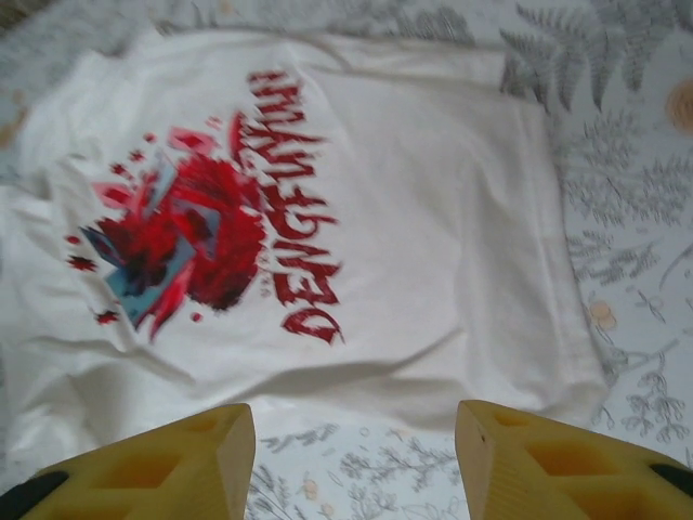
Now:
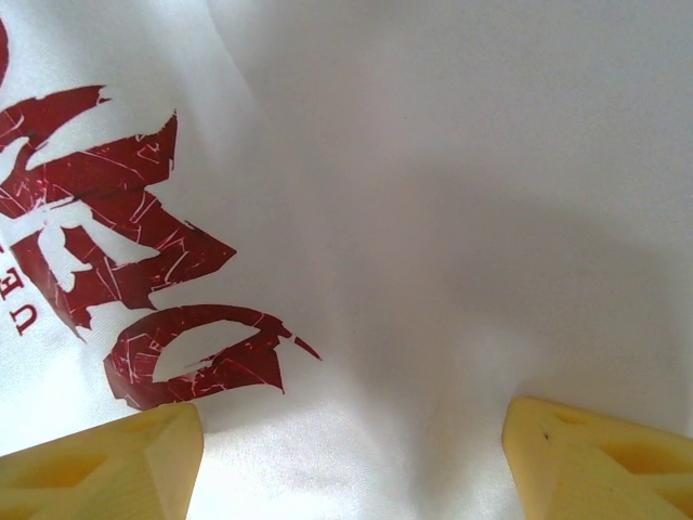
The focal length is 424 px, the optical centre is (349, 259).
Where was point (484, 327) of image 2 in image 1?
[442, 200]
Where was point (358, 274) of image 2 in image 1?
[407, 186]
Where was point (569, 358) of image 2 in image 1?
[466, 208]
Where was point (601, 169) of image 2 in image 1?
[474, 156]
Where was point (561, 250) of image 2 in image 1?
[464, 178]
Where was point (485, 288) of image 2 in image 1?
[443, 189]
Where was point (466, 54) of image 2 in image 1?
[440, 128]
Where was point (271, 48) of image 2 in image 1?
[390, 127]
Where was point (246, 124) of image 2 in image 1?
[380, 146]
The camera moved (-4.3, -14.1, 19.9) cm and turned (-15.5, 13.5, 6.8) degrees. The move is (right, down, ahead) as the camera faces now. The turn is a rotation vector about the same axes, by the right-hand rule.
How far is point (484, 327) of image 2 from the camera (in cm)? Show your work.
Same point in image 1: (442, 200)
Lens distortion: small
Without the rotation = (442, 200) rotated by (15.5, -13.5, -6.8) degrees = (328, 72)
Parallax in y = 72 - 327 = -255 px
Pixels from centre = 72 - 259 = -187 px
Depth = (focal length * move down - pixels from centre * move ahead) / parallax = (424 * (-14.1) - (-187) * 19.9) / (-255) = (-5978.4 - (-3721.3)) / (-255) = -2257.1 / (-255) = 8.9 cm
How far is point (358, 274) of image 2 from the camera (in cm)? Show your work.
Same point in image 1: (407, 186)
Lens distortion: small
Without the rotation = (407, 186) rotated by (15.5, -13.5, -6.8) degrees = (290, 58)
Parallax in y = 58 - 274 = -216 px
Pixels from centre = 58 - 259 = -201 px
Depth = (focal length * move down - pixels from centre * move ahead) / parallax = (424 * (-14.1) - (-201) * 19.9) / (-216) = (-5978.4 - (-3999.9)) / (-216) = -1978.5 / (-216) = 9.2 cm
